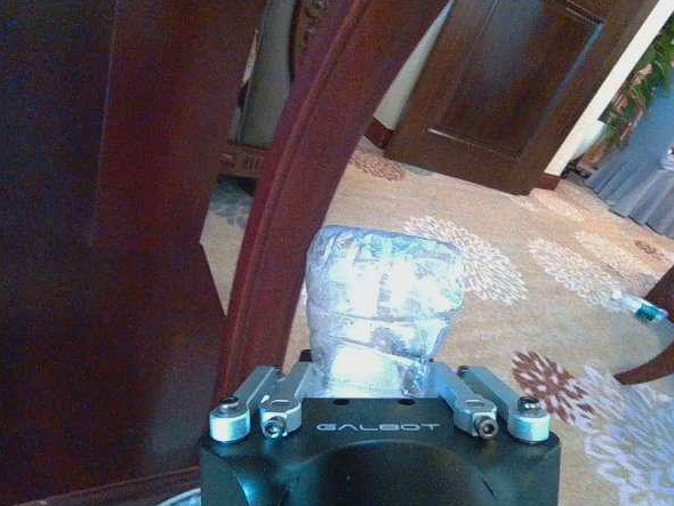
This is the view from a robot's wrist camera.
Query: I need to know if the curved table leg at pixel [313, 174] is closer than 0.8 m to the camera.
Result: yes
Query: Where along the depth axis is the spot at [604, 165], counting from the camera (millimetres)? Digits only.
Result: 2997
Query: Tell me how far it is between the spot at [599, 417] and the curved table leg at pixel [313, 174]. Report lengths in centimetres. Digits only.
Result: 98.4
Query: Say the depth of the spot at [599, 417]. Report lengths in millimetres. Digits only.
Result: 1014
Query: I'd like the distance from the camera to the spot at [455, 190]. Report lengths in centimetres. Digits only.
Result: 194.2
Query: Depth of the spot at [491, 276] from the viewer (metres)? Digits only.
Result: 1.391
